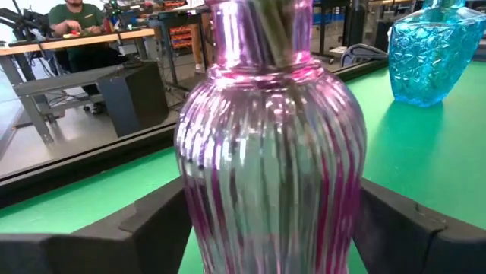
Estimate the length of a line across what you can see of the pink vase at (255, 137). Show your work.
Real size ≈ 6.3 cm
Edges: (175, 137), (366, 137)
Size in the image = 366 - 175 = 191 px
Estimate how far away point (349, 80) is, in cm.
40.4
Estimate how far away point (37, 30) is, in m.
2.380
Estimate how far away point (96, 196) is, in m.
0.206
